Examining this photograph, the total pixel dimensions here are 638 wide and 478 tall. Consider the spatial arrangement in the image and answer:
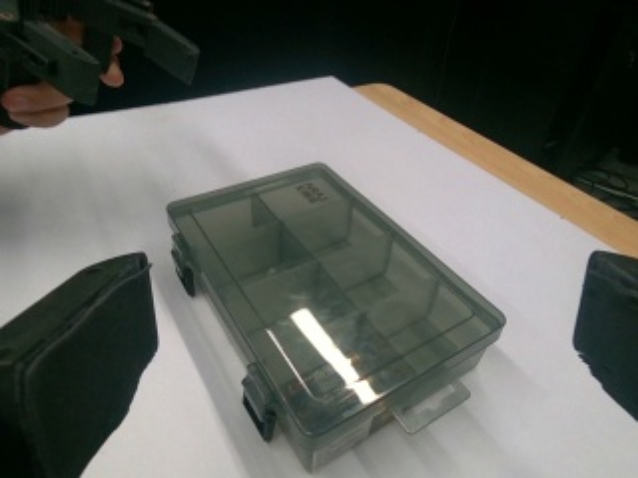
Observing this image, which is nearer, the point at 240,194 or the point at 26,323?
the point at 26,323

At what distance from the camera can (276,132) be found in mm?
500

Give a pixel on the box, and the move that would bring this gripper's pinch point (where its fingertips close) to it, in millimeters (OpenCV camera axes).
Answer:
(323,299), offset (-8, 27, 139)

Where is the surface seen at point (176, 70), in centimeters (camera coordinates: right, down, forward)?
(-9.4, -11.2, 28.7)

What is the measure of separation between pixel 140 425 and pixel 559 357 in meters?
0.26

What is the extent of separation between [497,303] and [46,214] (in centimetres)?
36.6

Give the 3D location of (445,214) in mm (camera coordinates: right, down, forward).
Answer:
(115, -23, 393)

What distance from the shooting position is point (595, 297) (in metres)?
0.08

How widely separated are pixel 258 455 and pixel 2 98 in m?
0.27

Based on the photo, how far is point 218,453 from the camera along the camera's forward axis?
221 mm

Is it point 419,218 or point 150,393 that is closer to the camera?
point 150,393

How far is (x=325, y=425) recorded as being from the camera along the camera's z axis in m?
0.19

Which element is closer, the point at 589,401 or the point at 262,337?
the point at 262,337

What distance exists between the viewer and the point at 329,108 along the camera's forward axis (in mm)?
559

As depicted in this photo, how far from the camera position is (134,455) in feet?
0.71

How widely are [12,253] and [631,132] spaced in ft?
7.24

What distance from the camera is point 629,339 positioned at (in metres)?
0.07

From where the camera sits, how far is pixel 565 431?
0.24 meters
